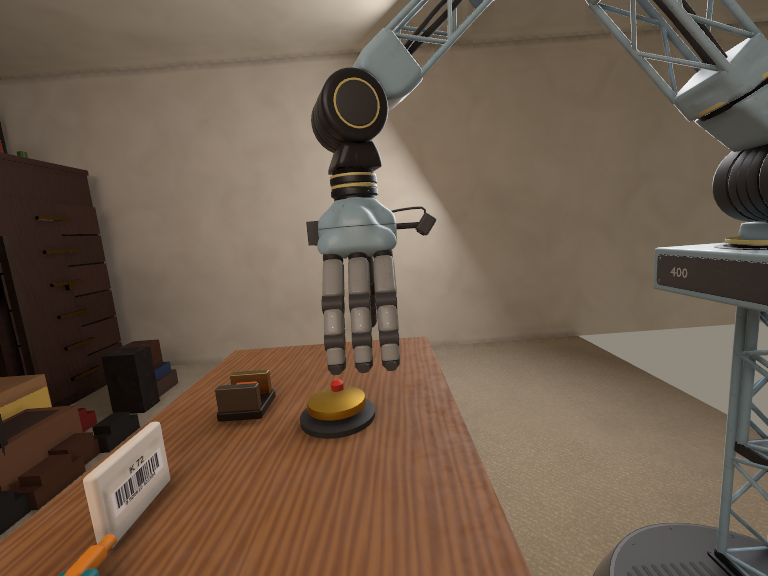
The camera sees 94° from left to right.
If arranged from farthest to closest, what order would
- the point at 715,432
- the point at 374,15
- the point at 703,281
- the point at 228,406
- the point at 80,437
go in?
the point at 374,15 → the point at 80,437 → the point at 715,432 → the point at 228,406 → the point at 703,281

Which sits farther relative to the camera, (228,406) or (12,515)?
(12,515)

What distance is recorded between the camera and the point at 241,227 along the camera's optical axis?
3.203 meters

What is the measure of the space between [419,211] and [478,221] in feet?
1.769

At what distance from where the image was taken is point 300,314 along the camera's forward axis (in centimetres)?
333.1

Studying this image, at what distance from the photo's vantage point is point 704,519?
128.9 cm

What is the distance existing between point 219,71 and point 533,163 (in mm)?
2794

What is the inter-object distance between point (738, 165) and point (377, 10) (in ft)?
8.560

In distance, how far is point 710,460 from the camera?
1586 mm

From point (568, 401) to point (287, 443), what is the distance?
80.08 inches

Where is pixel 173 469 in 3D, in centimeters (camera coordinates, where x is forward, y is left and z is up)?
(63.3, 37.3, -32.1)

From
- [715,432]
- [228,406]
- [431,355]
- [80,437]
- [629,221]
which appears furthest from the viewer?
[629,221]

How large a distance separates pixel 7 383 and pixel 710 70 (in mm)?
3118

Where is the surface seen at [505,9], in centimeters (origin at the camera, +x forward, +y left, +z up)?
(254.1, -86.4, 198.1)

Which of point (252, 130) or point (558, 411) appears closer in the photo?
point (558, 411)

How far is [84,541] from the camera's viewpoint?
19.25 inches

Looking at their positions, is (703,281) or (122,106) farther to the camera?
(122,106)

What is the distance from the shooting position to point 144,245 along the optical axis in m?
3.221

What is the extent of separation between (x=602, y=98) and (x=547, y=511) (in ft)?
10.651

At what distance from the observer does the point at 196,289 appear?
3287 mm

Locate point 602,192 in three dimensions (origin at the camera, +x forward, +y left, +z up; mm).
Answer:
(3181, -1945, 850)

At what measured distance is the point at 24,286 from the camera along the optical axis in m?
2.356

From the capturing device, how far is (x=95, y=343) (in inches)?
114.00
